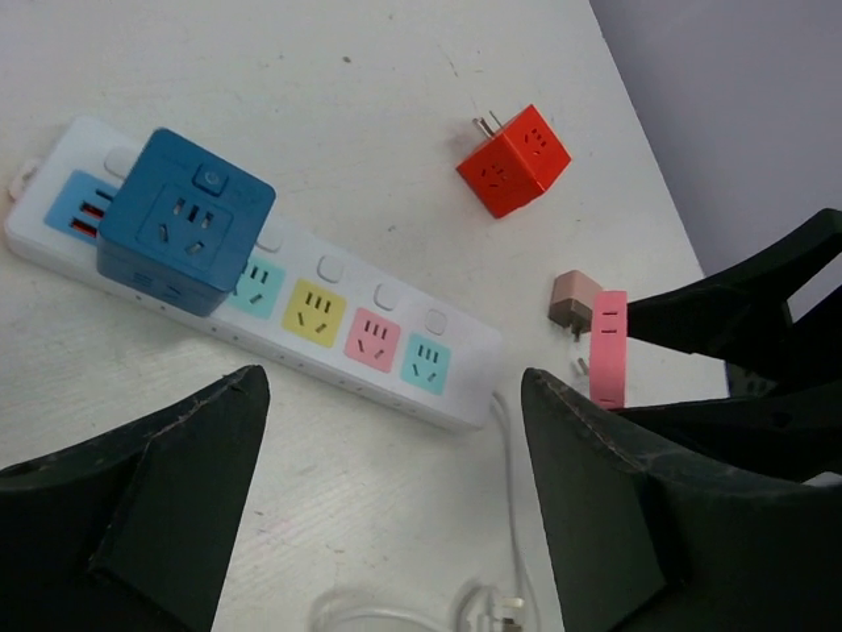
<question>Pulled directly away from the camera, would the white power strip seen at <387, 342> lead the way ahead of the blue cube seen at <182, 223>?</question>
<answer>yes</answer>
<question>If a ripple spread out evenly in all directions from the camera, which object would it pass second, the white power strip seen at <387, 342> or the blue cube seen at <182, 223>?</question>
<answer>the white power strip</answer>
<question>From the camera's spot, on which side of the blue cube seen at <182, 223> should I tell someone to look for the white power strip seen at <387, 342>, left or right?</question>
<answer>right</answer>
<question>If the blue cube seen at <182, 223> were moved to the other side of the white power strip seen at <387, 342>, which way would it travel in the picture, left or right?</question>
<answer>right</answer>
<question>After mirroring the image left-to-right, which would appear higher, the blue cube seen at <182, 223> or the white power strip seen at <387, 342>?</question>
<answer>the blue cube</answer>
